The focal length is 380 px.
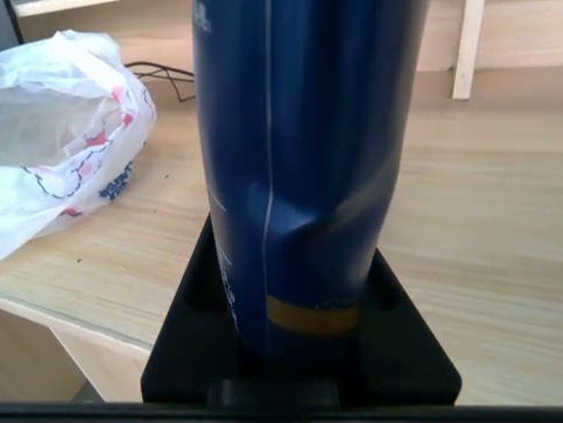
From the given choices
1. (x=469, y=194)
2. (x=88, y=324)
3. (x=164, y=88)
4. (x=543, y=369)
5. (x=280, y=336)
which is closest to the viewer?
(x=280, y=336)

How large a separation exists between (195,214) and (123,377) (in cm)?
14.5

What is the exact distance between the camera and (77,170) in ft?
1.11

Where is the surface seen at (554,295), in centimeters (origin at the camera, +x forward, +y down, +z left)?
(23.0, 4.8, -15.6)

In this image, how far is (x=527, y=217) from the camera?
0.28 metres

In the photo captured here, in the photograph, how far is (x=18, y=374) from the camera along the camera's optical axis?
1.00 m

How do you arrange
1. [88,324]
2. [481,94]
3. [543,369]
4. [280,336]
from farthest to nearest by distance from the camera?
[481,94] → [88,324] → [543,369] → [280,336]

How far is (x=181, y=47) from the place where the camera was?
0.62 m

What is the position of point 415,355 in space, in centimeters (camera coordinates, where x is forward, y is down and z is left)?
(7.4, 2.7, -2.5)

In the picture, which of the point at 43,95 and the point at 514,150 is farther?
the point at 43,95

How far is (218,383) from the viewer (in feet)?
0.21

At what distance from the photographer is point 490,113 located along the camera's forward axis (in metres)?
0.41

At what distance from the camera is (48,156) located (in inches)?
19.45

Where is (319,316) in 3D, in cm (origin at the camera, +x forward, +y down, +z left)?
(6.7, 1.9, -0.6)

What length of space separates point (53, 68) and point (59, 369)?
100.5 cm

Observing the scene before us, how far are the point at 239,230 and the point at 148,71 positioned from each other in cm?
69.9

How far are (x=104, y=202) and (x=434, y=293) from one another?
1.028ft

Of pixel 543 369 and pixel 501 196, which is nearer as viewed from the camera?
pixel 543 369

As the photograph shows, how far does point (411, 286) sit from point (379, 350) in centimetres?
18.7

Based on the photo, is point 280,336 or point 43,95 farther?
point 43,95

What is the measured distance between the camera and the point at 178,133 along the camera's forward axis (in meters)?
0.49

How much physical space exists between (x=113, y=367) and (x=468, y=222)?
0.929 ft

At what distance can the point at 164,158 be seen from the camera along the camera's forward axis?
0.44m
